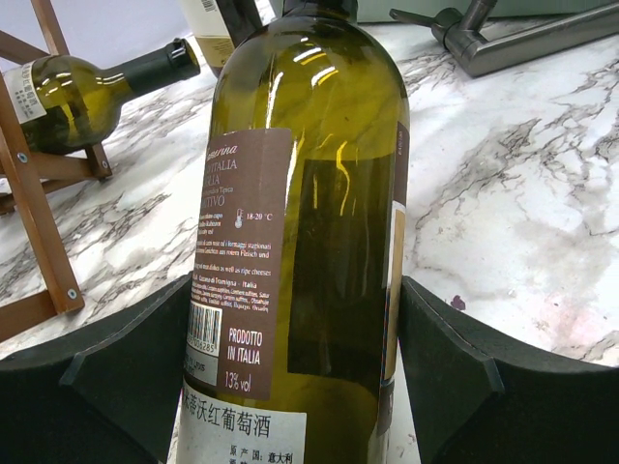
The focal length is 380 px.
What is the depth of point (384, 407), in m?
0.115
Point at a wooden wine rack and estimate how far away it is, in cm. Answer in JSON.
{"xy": [35, 174], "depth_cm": 27.6}
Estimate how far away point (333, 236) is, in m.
0.108
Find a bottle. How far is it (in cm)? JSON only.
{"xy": [291, 353], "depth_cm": 10.3}
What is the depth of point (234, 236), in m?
0.110
